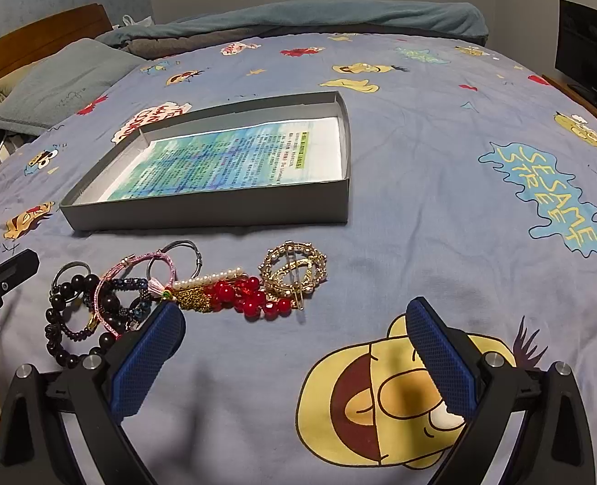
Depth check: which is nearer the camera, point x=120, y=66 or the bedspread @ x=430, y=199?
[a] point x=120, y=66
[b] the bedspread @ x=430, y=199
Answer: [b] the bedspread @ x=430, y=199
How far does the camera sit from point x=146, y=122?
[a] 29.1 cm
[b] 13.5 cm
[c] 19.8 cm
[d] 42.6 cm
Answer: [d] 42.6 cm
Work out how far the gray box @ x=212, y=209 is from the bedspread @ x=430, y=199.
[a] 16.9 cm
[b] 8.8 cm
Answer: [a] 16.9 cm
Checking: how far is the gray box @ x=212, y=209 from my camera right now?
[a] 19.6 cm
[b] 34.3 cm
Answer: [a] 19.6 cm
